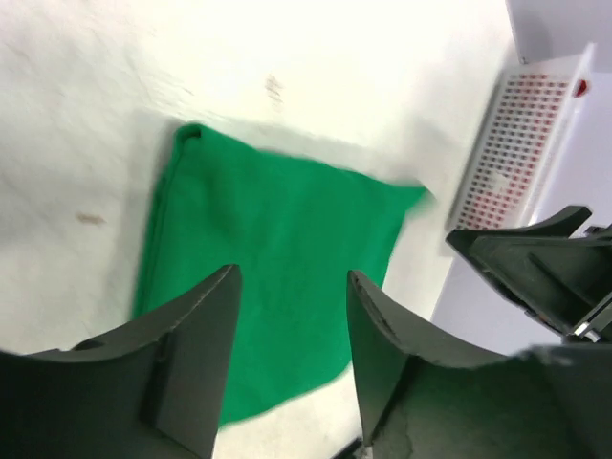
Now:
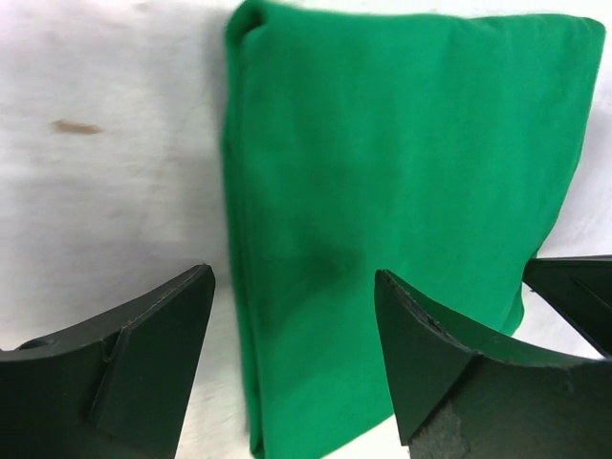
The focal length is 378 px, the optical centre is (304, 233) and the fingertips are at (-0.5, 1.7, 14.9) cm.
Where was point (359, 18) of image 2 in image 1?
[256, 153]
